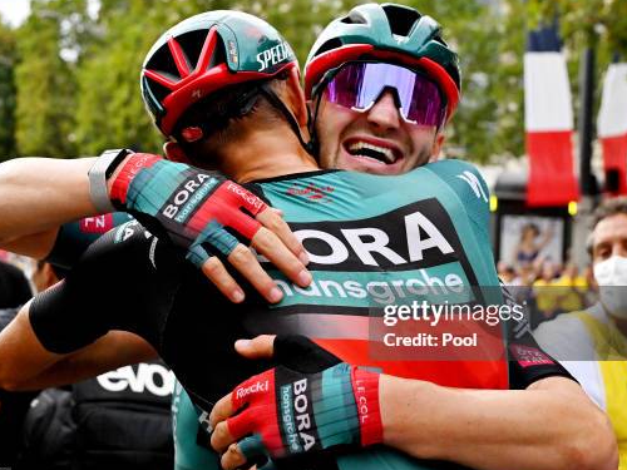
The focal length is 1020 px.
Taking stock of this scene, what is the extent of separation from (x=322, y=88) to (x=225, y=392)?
1043 mm

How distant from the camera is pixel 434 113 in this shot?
2.80 meters

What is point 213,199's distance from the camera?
214 cm

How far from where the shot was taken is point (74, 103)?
5582 cm

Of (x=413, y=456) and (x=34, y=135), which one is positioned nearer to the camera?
(x=413, y=456)

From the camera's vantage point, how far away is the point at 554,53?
16.1m

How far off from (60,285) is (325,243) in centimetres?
73

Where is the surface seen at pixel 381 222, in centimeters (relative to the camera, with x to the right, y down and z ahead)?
(15, -3, 219)

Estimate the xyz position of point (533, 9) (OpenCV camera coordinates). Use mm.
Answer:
(3358, -3444, 15667)

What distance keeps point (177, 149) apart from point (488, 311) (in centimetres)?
87

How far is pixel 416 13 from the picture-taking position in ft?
9.76

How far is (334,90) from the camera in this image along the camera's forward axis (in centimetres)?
282

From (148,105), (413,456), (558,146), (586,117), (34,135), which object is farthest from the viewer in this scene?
(34,135)

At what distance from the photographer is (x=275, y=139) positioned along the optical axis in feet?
7.95

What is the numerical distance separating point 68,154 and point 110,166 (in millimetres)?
55279

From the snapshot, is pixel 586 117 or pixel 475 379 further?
pixel 586 117

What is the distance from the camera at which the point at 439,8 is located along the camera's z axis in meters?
32.7

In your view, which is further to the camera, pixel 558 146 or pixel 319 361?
pixel 558 146

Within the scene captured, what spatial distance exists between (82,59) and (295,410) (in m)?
53.5

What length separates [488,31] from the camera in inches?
1292

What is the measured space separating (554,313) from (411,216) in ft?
5.80

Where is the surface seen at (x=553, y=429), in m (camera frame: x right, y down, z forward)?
(0.49, 0.40, 2.09)

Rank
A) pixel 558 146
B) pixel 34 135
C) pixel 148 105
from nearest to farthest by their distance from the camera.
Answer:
1. pixel 148 105
2. pixel 558 146
3. pixel 34 135
